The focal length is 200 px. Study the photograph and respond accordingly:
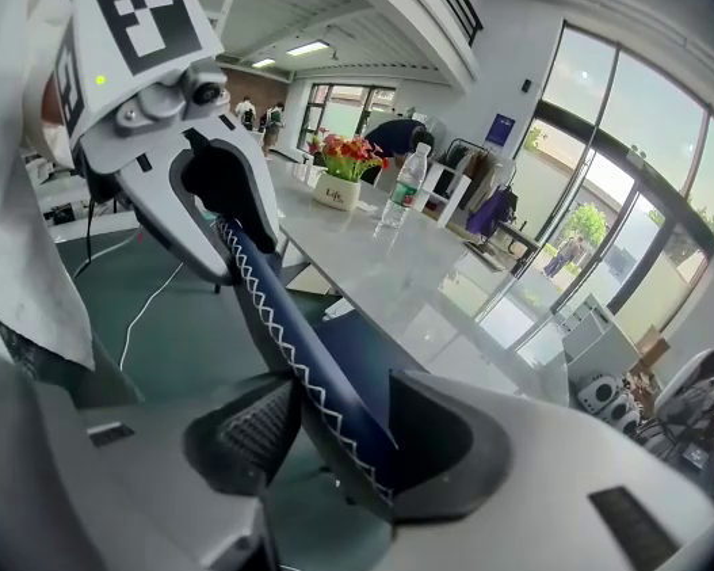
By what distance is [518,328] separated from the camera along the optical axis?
386mm

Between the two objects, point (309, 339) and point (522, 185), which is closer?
point (309, 339)

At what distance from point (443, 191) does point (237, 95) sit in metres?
6.50

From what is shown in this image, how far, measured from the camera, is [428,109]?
2.80 meters

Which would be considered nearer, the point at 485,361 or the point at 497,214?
the point at 485,361

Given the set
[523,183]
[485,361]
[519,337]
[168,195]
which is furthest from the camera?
[523,183]

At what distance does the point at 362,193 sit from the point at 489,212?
8.489ft

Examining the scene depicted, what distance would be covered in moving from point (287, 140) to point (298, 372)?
741.2cm

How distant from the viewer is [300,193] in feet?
1.77

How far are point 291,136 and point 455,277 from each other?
281.17 inches

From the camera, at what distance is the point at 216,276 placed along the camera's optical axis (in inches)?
4.16

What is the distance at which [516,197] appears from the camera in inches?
88.68

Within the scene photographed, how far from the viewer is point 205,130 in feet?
0.30

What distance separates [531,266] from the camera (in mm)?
2732

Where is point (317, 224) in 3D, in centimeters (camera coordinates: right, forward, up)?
(-8.4, 41.9, 13.1)

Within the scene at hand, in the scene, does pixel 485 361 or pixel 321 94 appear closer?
pixel 485 361

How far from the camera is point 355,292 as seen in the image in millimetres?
292

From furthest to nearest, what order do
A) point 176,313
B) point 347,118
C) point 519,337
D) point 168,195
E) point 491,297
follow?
point 347,118, point 176,313, point 491,297, point 519,337, point 168,195

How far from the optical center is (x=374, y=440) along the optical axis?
0.09 metres

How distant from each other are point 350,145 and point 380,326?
411mm

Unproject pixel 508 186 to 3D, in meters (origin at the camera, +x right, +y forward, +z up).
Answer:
(2.113, 2.287, 1.314)

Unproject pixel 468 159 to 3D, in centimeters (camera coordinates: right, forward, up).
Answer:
(160.9, 241.8, 175.3)

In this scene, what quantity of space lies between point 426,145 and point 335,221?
29.7cm
